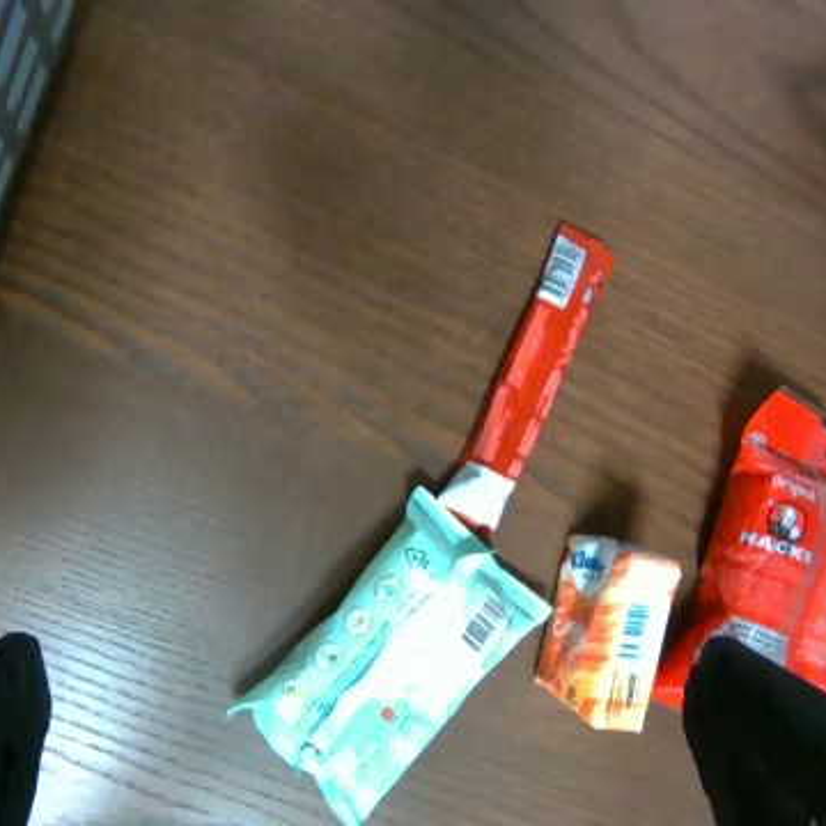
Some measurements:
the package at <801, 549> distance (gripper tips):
310 millimeters.
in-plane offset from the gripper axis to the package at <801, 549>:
198 millimeters to the right, 128 millimeters down.
